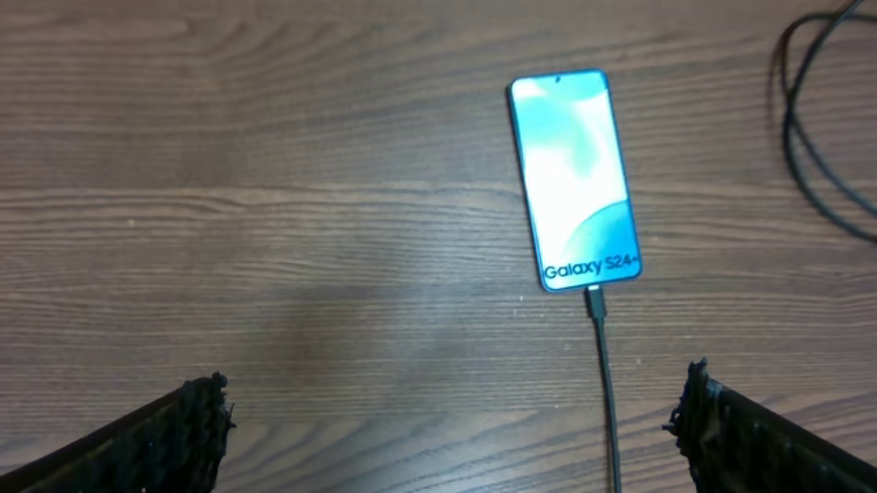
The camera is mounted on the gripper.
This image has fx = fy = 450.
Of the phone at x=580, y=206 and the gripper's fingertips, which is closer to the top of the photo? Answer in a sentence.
The phone at x=580, y=206 is nearer the top of the photo than the gripper's fingertips.

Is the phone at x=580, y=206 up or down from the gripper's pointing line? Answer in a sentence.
In the gripper's own frame, the vertical direction toward the phone at x=580, y=206 is down.

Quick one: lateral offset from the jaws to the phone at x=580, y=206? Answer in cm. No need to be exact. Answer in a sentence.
Measured left/right from the fingertips, the phone at x=580, y=206 sits 10 centimetres right.

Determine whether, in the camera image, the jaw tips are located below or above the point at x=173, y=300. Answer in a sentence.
In the camera image, the jaw tips are below the point at x=173, y=300.

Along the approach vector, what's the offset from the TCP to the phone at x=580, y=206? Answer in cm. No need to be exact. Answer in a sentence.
Along the gripper's pointing direction, the phone at x=580, y=206 lies ahead of the fingertips by 23 centimetres.

